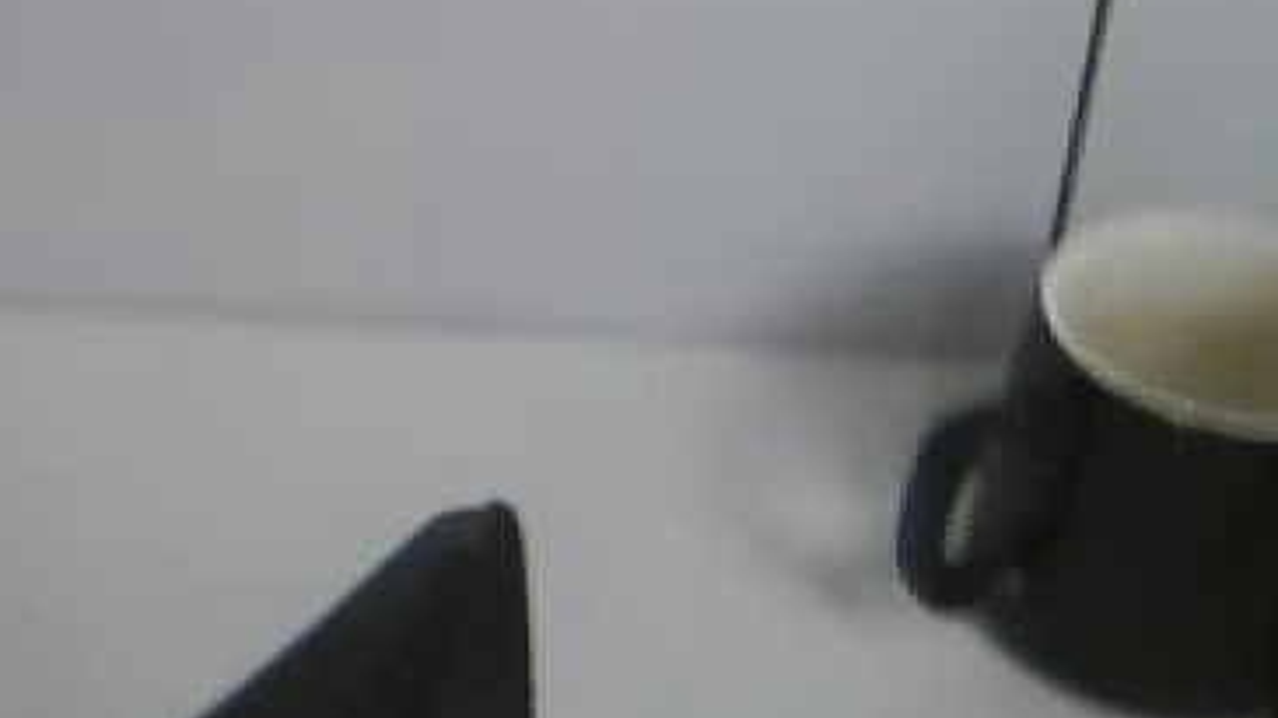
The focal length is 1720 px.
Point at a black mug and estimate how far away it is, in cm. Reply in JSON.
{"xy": [1178, 460], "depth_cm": 34.3}
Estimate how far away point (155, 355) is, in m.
0.447
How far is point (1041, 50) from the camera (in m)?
0.435
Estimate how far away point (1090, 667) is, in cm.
37.8
